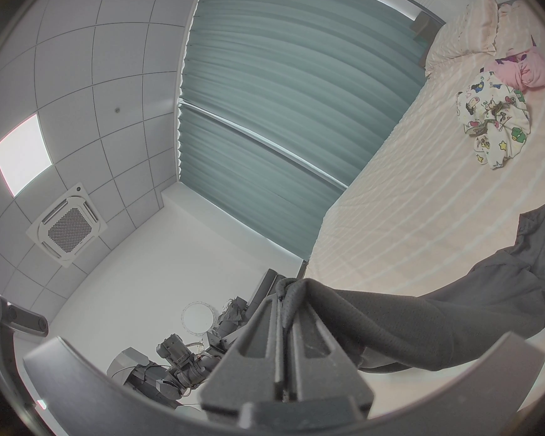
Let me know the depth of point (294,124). 5.0 feet
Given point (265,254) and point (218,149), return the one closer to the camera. point (218,149)
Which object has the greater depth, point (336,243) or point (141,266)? point (141,266)
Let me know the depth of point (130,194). 6.7 feet
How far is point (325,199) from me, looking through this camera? 6.3 feet
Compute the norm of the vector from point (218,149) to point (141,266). 7.4 feet
